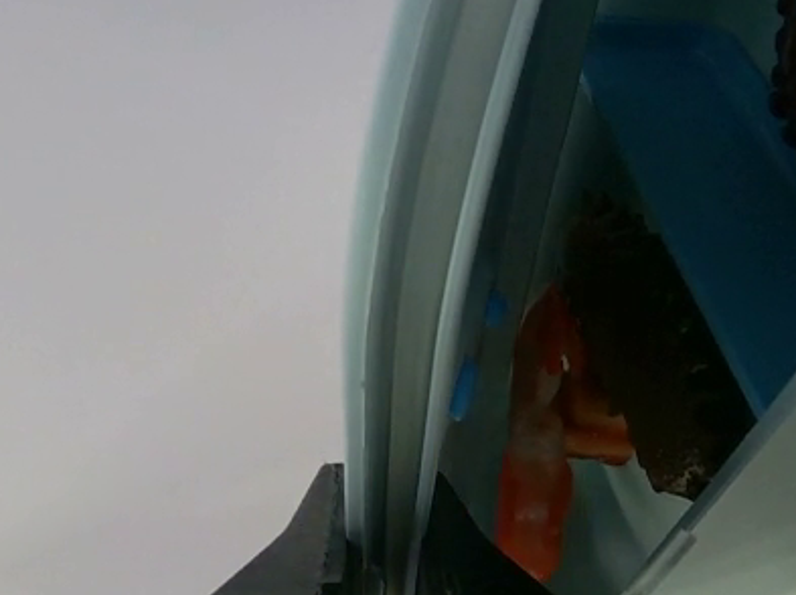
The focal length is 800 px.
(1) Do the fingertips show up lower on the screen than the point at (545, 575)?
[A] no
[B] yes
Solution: A
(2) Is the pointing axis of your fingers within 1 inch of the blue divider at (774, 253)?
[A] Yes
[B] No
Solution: B
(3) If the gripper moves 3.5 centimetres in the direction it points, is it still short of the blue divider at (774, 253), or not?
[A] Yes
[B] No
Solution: B
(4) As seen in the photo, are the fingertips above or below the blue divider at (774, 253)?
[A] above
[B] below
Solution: B
